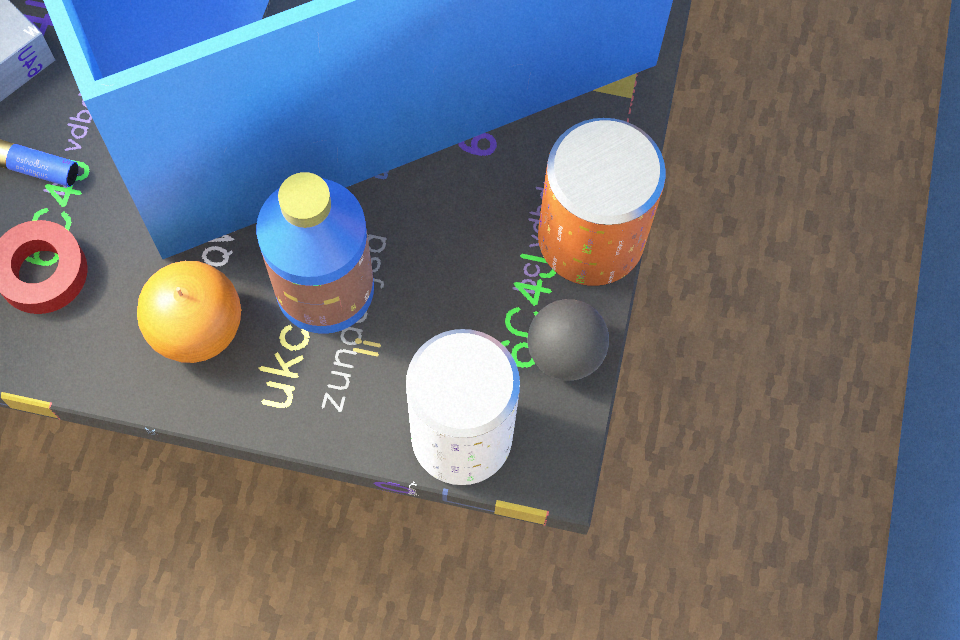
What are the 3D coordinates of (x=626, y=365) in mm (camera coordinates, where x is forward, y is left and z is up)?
(1630, -169, -53)

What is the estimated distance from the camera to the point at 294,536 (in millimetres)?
1553

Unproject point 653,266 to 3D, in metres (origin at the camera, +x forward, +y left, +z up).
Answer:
(1.674, -0.206, 0.063)

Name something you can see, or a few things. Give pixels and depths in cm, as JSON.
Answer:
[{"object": "can", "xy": [462, 405], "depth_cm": 80.8}]

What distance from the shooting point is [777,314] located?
65.16 inches

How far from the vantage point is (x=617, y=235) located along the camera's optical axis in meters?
0.885

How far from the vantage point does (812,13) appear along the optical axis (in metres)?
1.800

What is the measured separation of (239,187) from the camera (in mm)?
923

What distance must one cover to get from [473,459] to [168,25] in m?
0.413

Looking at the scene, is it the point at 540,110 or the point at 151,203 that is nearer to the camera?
the point at 151,203

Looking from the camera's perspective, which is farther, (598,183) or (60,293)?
(60,293)

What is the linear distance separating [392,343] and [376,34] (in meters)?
0.220

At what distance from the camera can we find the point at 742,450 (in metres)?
1.597

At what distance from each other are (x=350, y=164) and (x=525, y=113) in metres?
0.136

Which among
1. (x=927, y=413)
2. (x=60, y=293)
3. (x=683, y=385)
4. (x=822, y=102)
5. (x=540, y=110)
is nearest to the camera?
(x=60, y=293)

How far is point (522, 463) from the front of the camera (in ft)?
3.027

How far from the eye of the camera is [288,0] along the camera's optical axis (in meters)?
1.029

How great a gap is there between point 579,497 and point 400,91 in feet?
0.938
